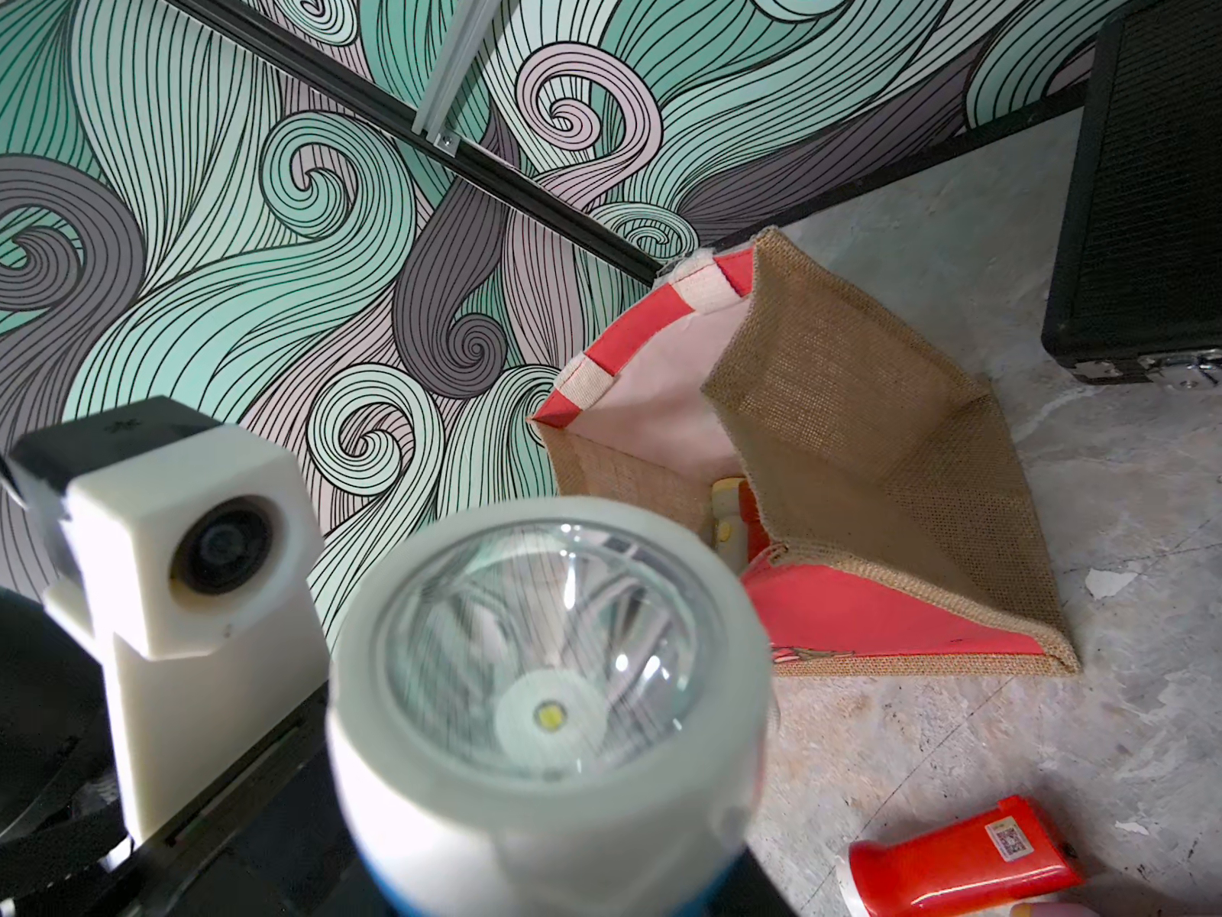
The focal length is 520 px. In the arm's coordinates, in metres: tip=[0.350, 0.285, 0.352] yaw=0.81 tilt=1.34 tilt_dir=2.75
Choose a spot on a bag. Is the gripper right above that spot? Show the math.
Bag: pixel (900, 575)
Where the gripper would land: (1173, 844)
Error right in the image ≈ -0.004 m
Error up in the image ≈ 0.086 m
Image right, in the arm's axes = (cos(yaw), sin(yaw)) = (cos(0.81), sin(0.81)) = (0.689, 0.724)
Image up, in the arm's axes = (-sin(yaw), cos(yaw)) = (-0.724, 0.689)
Move = error right * image right + error up * image up = -0.004 * (0.689, 0.724) + 0.086 * (-0.724, 0.689) = (-0.065, 0.056) m
Target = tip + move = (0.350, 0.285) + (-0.065, 0.056) = (0.285, 0.341) m
Length of the move = sqrt((-0.065)^2 + 0.056^2) = 0.086 m
Lined up (within 0.02 m)? 0.086 >= 0.02, so no
